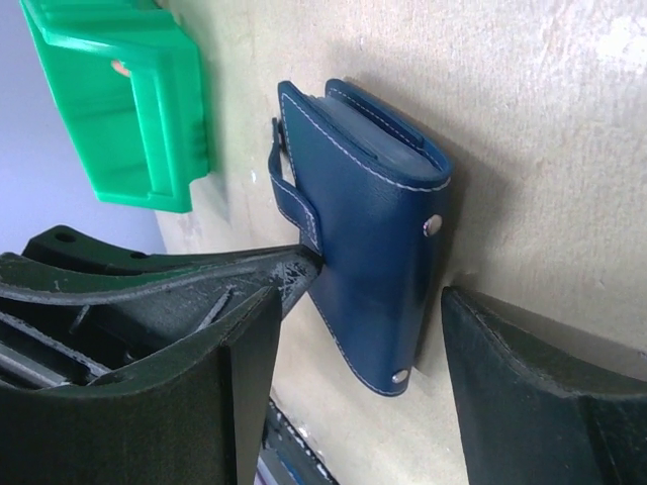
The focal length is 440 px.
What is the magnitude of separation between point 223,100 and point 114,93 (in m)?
0.189

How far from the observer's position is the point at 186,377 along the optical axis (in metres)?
0.076

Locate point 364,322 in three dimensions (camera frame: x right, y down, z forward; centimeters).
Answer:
(1.5, 2.9, 15.9)

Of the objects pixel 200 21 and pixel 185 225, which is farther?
pixel 185 225

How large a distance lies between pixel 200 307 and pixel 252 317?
0.071 metres

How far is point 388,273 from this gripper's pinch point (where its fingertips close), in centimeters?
1.9

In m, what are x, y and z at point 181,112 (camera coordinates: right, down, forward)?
(-0.090, -0.083, 0.290)

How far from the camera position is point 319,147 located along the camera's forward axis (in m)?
0.143

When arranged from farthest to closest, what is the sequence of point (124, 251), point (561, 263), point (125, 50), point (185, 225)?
point (185, 225) > point (125, 50) > point (124, 251) > point (561, 263)

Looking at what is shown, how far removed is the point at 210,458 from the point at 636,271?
3.81 inches

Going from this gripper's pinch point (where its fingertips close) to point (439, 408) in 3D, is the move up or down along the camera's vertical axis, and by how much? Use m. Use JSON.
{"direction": "down", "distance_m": 0.051}

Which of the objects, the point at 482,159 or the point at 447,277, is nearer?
the point at 482,159

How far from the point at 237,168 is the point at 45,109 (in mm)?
453

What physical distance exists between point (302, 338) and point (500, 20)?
22.8 cm

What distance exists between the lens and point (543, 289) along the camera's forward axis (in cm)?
11.4

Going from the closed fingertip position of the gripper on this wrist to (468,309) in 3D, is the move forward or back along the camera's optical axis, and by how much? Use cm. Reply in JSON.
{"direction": "back", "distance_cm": 3.3}

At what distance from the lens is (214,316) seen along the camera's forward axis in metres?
0.177

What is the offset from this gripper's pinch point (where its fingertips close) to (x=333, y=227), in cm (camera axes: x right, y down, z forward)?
(-0.9, -2.3, 0.7)

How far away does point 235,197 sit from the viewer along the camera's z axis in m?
0.319

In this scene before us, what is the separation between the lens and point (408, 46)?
13.0 centimetres

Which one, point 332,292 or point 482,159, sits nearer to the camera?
point 482,159

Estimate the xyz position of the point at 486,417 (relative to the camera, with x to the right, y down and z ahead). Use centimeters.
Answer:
(3.6, 3.9, 9.2)

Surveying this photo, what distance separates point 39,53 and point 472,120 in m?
0.387

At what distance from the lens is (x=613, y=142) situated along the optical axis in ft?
0.287

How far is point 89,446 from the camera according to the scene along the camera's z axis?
5.4 centimetres

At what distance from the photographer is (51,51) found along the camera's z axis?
0.374 meters

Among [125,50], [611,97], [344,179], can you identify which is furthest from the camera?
[125,50]
